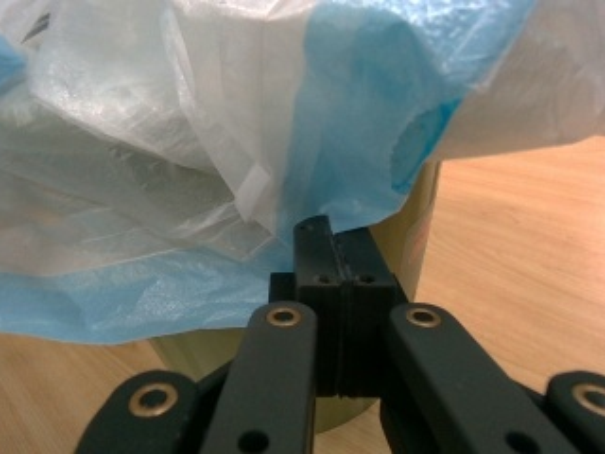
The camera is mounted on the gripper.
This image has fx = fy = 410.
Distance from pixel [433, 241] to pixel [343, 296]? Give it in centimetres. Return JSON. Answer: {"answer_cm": 29.8}
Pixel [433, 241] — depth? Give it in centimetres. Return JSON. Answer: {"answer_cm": 35.7}
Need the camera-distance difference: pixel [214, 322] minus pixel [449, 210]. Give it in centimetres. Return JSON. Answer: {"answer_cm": -26.4}
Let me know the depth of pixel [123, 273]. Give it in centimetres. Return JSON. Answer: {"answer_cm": 14.1}
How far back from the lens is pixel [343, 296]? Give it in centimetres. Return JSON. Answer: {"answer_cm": 7.9}
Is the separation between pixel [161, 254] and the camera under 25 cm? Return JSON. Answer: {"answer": true}
